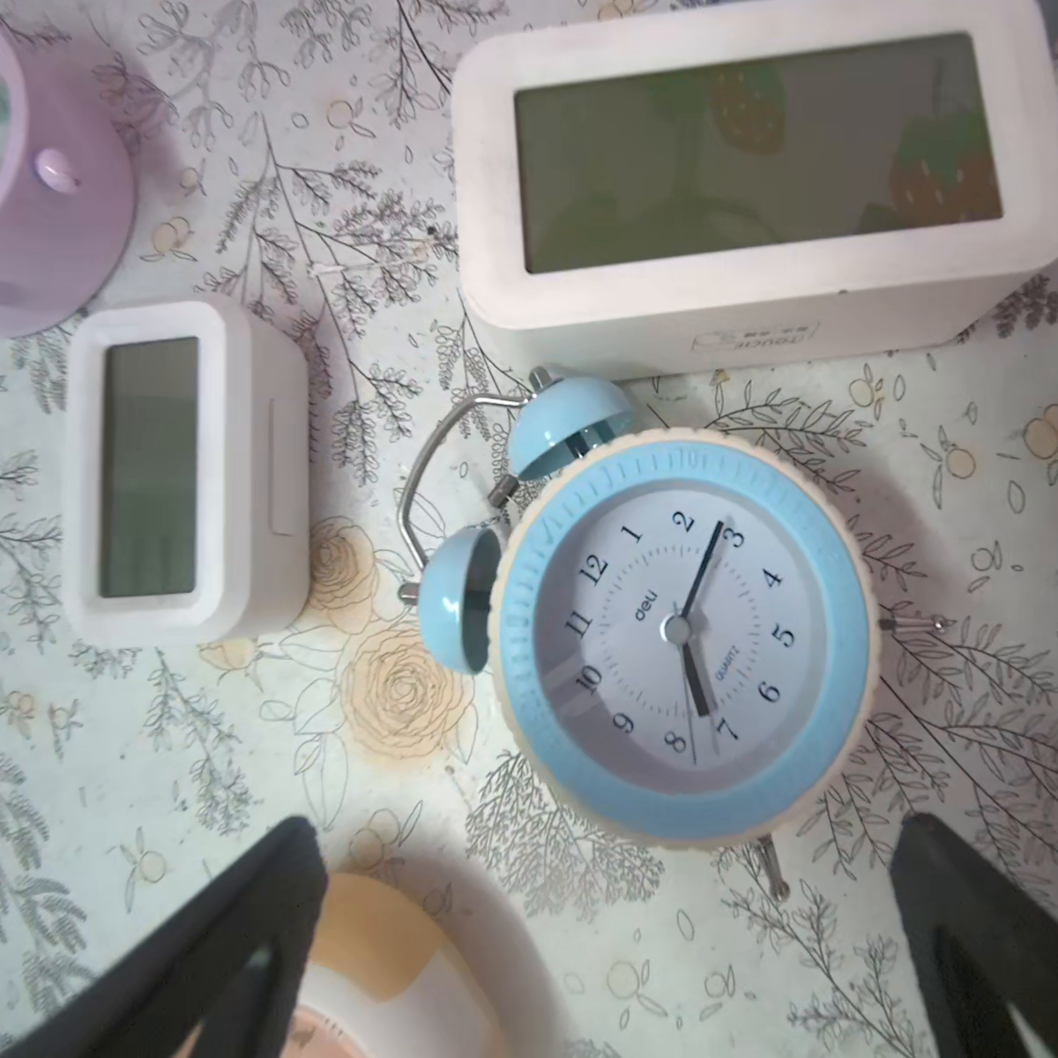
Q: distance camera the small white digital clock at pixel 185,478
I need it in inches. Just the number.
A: 6
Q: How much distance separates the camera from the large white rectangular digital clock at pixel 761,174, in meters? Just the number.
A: 0.14
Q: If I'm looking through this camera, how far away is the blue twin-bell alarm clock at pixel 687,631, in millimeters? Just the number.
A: 128
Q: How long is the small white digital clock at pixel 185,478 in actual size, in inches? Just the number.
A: 3
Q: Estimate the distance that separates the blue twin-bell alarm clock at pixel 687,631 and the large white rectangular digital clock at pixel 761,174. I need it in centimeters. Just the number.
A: 10
